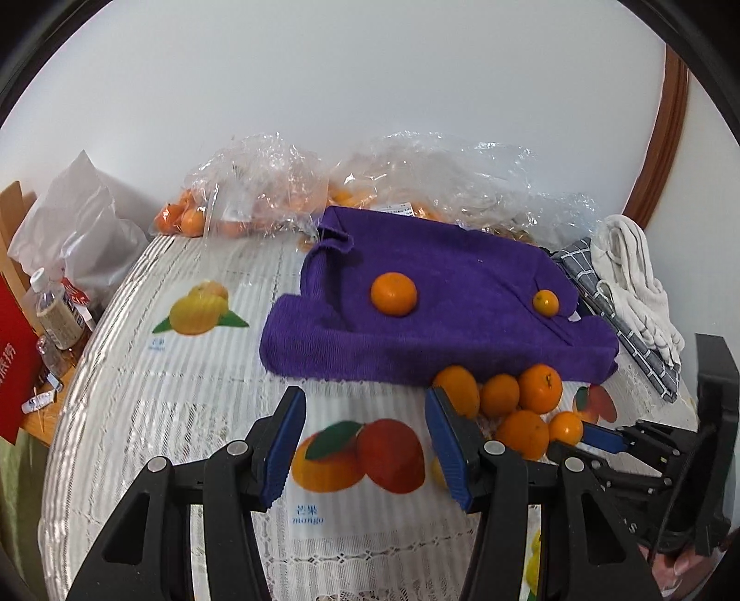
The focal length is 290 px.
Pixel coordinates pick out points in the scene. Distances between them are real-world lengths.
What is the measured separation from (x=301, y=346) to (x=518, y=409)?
0.175 m

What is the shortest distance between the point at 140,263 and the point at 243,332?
0.185 m

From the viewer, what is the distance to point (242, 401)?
0.172 meters

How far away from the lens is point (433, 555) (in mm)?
120

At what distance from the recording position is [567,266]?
1.232ft

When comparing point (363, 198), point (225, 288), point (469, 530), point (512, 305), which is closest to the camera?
point (469, 530)

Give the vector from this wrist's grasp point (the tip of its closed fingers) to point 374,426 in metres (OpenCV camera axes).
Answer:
(0.005, 0.035, 0.048)

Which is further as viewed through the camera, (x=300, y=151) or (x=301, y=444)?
(x=300, y=151)

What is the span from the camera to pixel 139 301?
8.23 inches

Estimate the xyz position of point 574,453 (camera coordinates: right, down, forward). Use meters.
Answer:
(0.150, 0.096, 0.149)

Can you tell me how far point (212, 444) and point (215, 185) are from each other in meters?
0.273

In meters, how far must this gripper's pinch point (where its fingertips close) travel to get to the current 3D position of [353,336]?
0.055

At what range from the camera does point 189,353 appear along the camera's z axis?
187mm

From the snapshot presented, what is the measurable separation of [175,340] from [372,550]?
0.672 ft

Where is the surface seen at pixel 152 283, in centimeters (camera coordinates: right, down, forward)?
(-21.8, -3.8, 22.8)

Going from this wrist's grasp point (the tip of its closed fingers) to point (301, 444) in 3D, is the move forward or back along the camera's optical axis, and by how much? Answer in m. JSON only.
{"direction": "forward", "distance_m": 0.030}

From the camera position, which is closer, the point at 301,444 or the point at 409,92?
the point at 301,444

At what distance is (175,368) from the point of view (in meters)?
0.175

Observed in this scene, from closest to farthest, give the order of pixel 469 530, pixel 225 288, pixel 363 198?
pixel 469 530, pixel 225 288, pixel 363 198

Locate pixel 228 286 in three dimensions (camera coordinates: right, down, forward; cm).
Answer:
(-13.1, -3.2, 24.5)

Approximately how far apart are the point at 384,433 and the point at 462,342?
0.084 m

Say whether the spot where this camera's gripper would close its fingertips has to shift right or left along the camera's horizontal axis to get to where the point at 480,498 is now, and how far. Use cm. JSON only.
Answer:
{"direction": "right", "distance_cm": 3.0}

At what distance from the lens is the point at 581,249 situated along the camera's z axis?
0.397 metres

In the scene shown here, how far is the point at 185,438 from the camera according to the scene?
0.469 ft

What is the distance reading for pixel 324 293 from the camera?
21.0cm

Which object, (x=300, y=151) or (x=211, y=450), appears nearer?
(x=211, y=450)

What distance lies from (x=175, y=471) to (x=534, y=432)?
0.197 m
